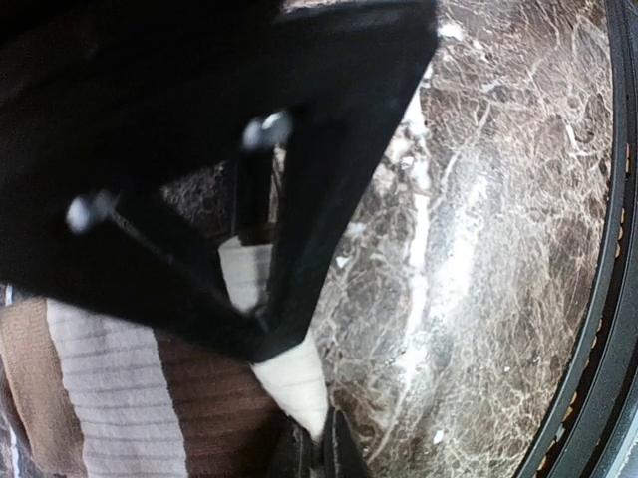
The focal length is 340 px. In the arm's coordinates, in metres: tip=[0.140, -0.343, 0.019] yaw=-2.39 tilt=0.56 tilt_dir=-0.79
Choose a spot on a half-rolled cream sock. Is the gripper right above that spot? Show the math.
Half-rolled cream sock: pixel (293, 378)
Going straight down, the gripper lands at: (318, 404)
Gap right in the image ≈ -0.006 m
Gap up in the image ≈ 0.014 m
Image right, in the arm's axes = (cos(yaw), sin(yaw)) = (cos(-2.39), sin(-2.39)) = (-0.731, -0.683)
Image up, in the arm's axes = (-sin(yaw), cos(yaw)) = (0.683, -0.731)
Move = gap right × image right + gap up × image up = -0.006 × (-0.731, -0.683) + 0.014 × (0.683, -0.731) = (0.014, -0.006) m
New position = tip + move = (0.140, -0.343) + (0.014, -0.006) = (0.154, -0.349) m
Distance to move = √(0.014² + (-0.006)²) = 0.015 m
Lined up (within 0.02 m)? 0.015 < 0.02, so yes
